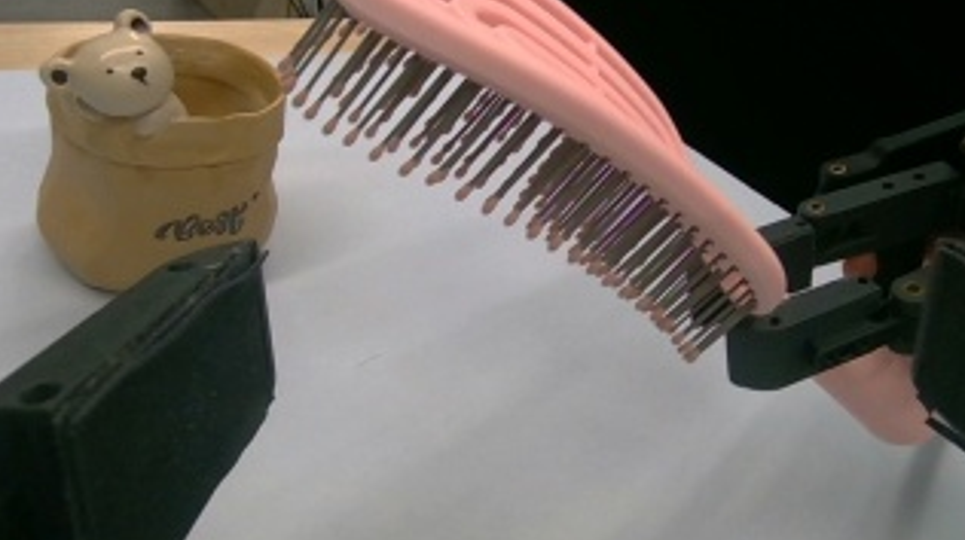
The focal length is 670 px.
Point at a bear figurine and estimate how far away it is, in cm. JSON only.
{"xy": [114, 77], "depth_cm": 19.8}
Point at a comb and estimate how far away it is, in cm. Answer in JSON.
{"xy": [407, 41], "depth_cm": 10.3}
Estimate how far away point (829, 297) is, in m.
0.171
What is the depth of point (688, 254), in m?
0.134
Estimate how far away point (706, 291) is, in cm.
14.4
